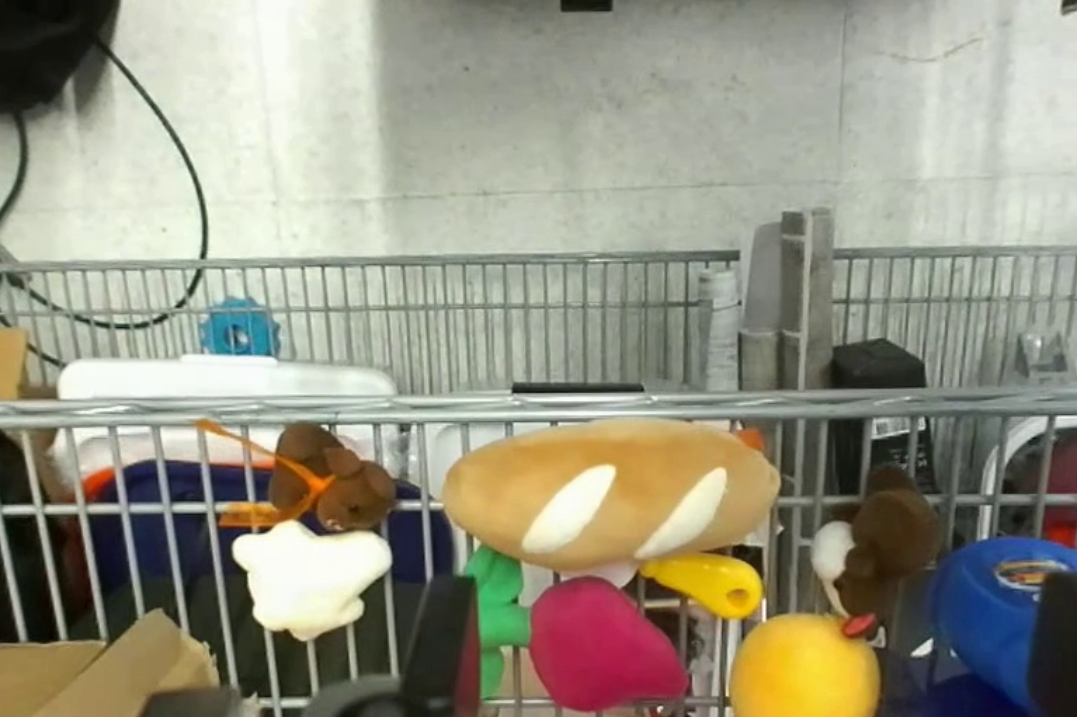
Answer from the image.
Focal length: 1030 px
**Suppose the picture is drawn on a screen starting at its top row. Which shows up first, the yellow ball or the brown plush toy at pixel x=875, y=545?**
the brown plush toy

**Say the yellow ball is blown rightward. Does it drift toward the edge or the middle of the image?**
the edge

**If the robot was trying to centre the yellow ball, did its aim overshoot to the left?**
yes

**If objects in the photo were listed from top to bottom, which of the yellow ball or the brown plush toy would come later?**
the yellow ball

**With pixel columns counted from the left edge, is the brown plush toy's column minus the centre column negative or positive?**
positive

